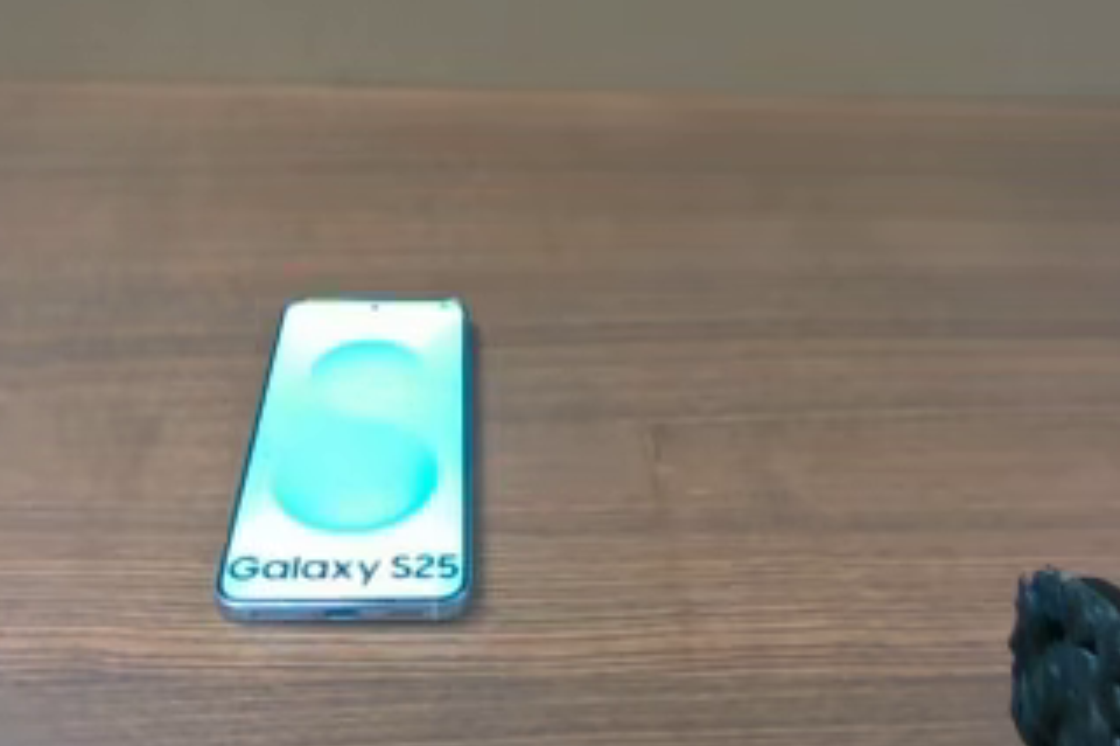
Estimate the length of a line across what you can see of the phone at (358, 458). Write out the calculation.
True size ≈ 6.9 cm
Opposite edges: (246, 458), (470, 458)
Size in pixels = 470 - 246 = 224 px
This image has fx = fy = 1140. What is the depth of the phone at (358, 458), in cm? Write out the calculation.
Distance from the camera = focal length · true size / size in pixels = 1140 · 6.9 / 224 = 35.1 cm
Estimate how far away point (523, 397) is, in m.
0.393
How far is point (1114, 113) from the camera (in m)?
0.630
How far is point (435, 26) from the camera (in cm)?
60.8
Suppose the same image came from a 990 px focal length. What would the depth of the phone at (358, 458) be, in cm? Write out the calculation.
Distance from the camera = focal length · true size / size in pixels = 990 · 6.9 / 224 = 30.5 cm
